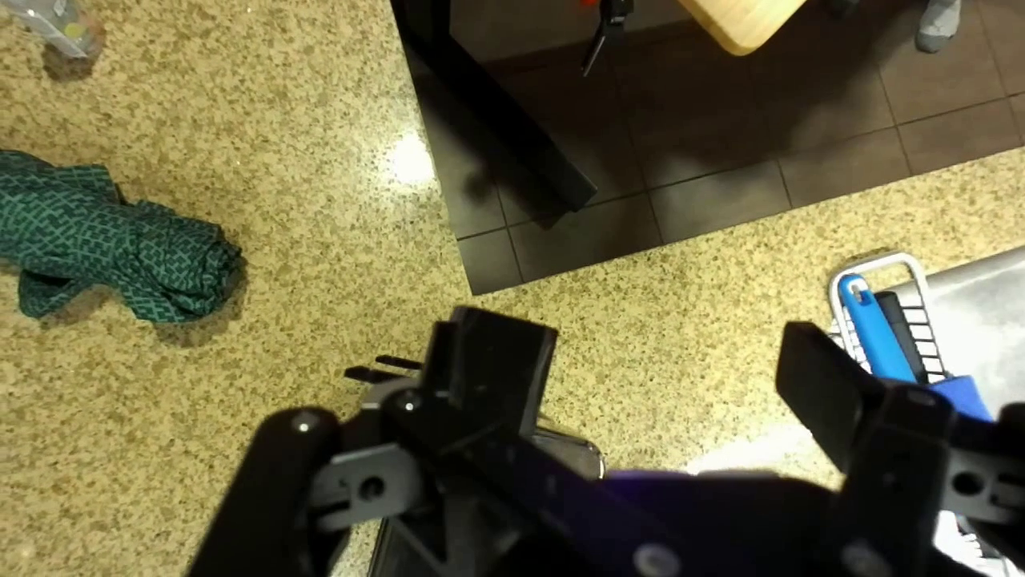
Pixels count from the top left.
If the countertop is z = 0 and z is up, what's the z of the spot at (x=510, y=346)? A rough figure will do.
It's 0.30 metres up.
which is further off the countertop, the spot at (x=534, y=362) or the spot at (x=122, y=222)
The spot at (x=534, y=362) is higher.
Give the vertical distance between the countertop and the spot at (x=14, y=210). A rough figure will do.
It's 0.06 metres up.
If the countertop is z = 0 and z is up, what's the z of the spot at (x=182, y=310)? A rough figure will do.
Its height is 0.04 metres.
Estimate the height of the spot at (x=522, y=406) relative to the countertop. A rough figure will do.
It's 0.30 metres up.
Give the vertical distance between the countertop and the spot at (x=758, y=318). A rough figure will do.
Its height is 0.00 metres.
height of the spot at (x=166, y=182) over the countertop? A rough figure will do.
Its height is 0.00 metres.
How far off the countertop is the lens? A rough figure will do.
It's 0.46 metres up.
